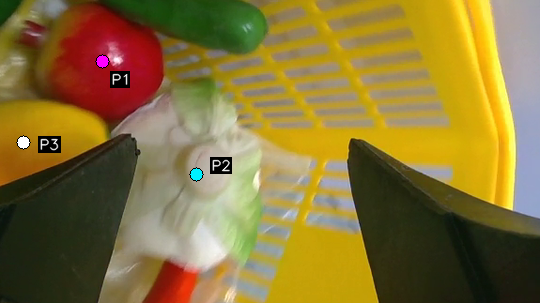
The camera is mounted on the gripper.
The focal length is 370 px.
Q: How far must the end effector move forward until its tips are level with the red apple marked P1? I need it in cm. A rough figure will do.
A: 6 cm
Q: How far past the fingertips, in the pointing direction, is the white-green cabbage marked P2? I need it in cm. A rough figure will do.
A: 3 cm
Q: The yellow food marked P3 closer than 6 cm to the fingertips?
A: no
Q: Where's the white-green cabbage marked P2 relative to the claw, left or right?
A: left
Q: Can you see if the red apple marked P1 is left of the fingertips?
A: yes
